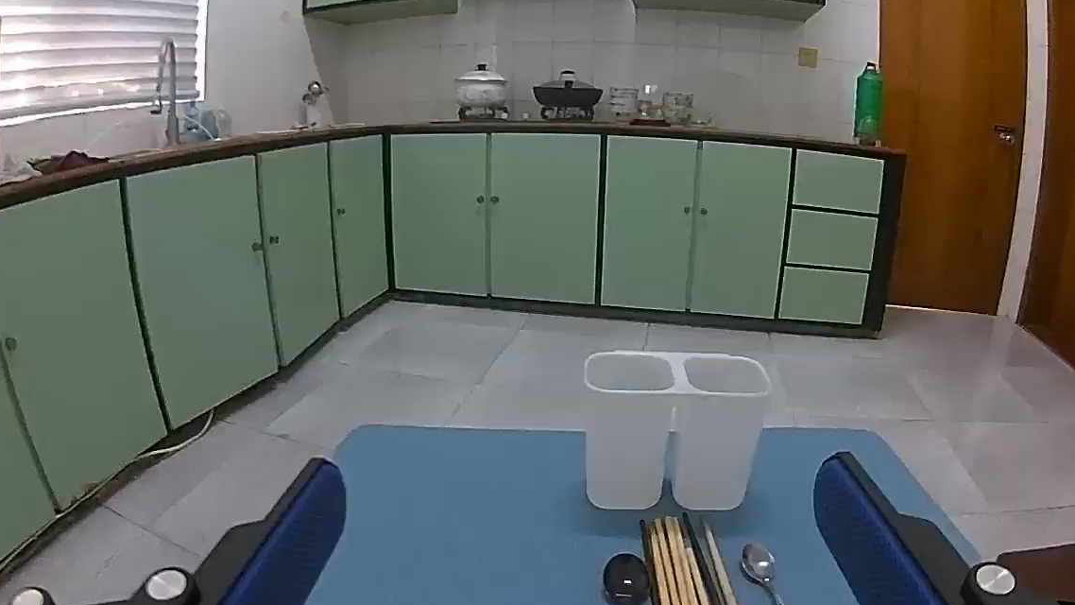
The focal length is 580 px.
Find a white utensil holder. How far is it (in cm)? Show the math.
Pixel: (713, 398)
Opposite edges: (587, 430), (760, 430)
Size in the image = 760 - 587 = 173 px
True size ≈ 14.1 cm
Depth = focal length × true size / size in the image = 580 × 14.1 / 173 = 47.3 cm
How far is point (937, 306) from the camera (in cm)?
258.8
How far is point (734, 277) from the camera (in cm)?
222.6
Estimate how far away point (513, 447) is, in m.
0.569
